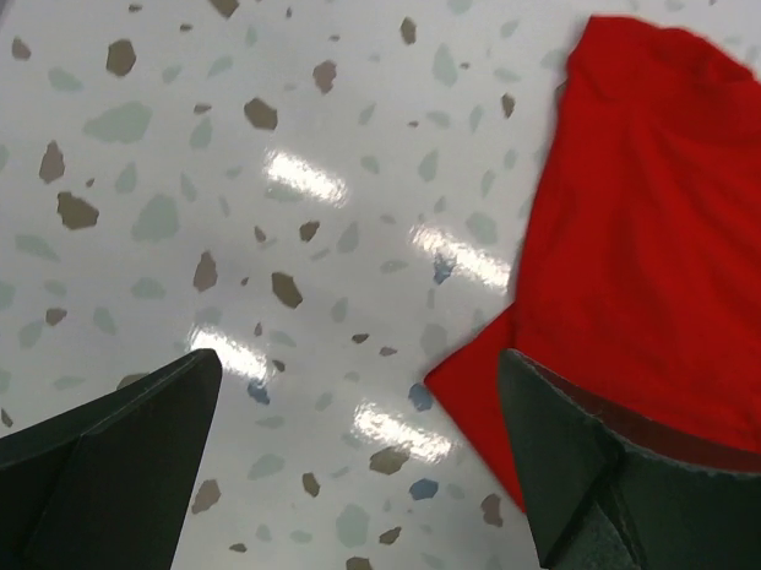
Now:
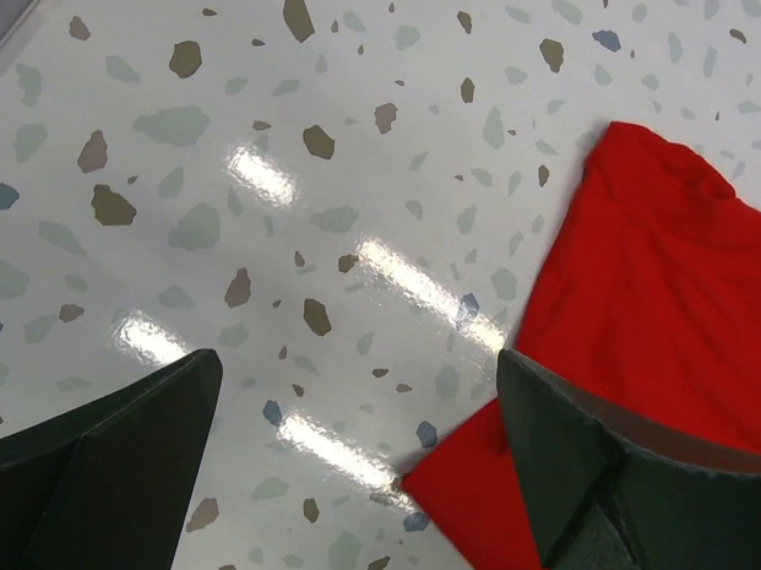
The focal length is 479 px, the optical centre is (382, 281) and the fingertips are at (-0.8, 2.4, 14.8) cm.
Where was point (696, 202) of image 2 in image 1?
[702, 91]
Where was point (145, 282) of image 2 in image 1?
[117, 278]
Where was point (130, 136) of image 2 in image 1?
[82, 141]
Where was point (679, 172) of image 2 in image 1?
[677, 60]
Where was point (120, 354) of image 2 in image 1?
[106, 349]
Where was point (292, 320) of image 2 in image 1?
[262, 296]
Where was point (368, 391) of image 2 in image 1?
[350, 359]
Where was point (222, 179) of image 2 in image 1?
[173, 168]
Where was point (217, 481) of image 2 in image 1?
[214, 463]
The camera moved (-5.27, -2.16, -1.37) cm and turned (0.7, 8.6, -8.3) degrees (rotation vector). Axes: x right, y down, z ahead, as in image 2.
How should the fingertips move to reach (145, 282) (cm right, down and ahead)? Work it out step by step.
In image 1: (117, 278)
Lens distortion: small
With the camera's turn undone = (117, 278) rotated by (-0.7, -8.6, 8.3) degrees = (17, 236)
Parallax in x = 17 - 145 = -128 px
Pixels from centre = 17 - 382 = -365 px
Depth = (focal length * move right - pixels from centre * move ahead) / parallax = (479 * (-5.27) - (-365) * (-1.37)) / (-128) = (-2524.33 - 500.05) / (-128) = -3024.38 / (-128) = 23.6 cm
Right of the camera = (x - centre x) * depth / focal length = (145 - 382) * 23.6 / 479 = -11.7 cm
Down from the camera = (y - centre y) * depth / focal length = (282 - 281) * 23.6 / 479 = 0.0 cm
Offset = (right, down, depth) - fingertips = (-11.7, 0.0, 23.6) - (-0.8, 2.4, 14.8) = (-10.9, -2.4, 8.8) cm
Between the fingers? no
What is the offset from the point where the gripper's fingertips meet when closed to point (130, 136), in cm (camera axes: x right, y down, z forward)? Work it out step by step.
In image 1: (82, 141)
Lens distortion: small
With the camera's turn undone = (82, 141) rotated by (-0.7, -8.6, 8.3) degrees = (-1, 80)
Parallax in x = -1 - 130 = -131 px
Pixels from centre = -1 - 382 = -383 px
Depth = (focal length * move right - pixels from centre * move ahead) / parallax = (479 * (-5.27) - (-383) * (-1.37)) / (-131) = (-2524.33 - 524.71) / (-131) = -3049.04 / (-131) = 23.3 cm
Right of the camera ~ -12.5 cm
Down from the camera ~ -7.1 cm
Offset = (right, down, depth) - fingertips = (-12.5, -7.1, 23.3) - (-0.8, 2.4, 14.8) = (-11.7, -9.5, 8.5) cm
Between the fingers? no
